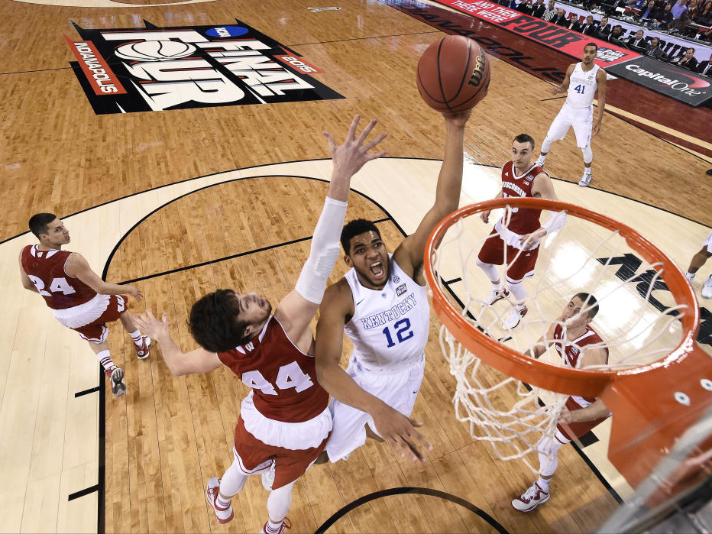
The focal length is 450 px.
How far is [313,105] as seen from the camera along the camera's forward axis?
807 centimetres

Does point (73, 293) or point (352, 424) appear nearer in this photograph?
point (352, 424)

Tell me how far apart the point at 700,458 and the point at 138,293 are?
328cm

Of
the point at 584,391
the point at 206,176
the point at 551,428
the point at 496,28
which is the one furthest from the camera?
the point at 496,28

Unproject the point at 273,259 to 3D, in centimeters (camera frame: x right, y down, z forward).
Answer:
(-85, -8, 470)

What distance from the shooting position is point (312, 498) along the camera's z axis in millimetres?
2844

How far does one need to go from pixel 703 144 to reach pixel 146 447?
28.7ft

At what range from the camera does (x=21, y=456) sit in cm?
306

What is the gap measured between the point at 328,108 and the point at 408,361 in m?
6.45

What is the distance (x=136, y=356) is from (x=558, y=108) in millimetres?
7885

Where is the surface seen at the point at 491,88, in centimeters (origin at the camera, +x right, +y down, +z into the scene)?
(266, -350, 889)

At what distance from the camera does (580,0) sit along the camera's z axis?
12965 mm

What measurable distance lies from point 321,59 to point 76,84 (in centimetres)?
483

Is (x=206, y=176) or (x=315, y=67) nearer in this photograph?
(x=206, y=176)

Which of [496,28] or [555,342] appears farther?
[496,28]

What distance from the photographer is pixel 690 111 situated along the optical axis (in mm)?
8356

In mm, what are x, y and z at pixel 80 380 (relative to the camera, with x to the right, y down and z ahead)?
(-2140, 885, 3529)

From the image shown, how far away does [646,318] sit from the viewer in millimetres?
4066

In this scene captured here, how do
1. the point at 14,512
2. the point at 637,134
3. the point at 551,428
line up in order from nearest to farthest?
1. the point at 551,428
2. the point at 14,512
3. the point at 637,134

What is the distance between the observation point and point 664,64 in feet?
31.8

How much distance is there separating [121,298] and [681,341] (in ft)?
11.2

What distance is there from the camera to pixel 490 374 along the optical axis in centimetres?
352

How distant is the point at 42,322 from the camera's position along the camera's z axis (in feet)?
13.1
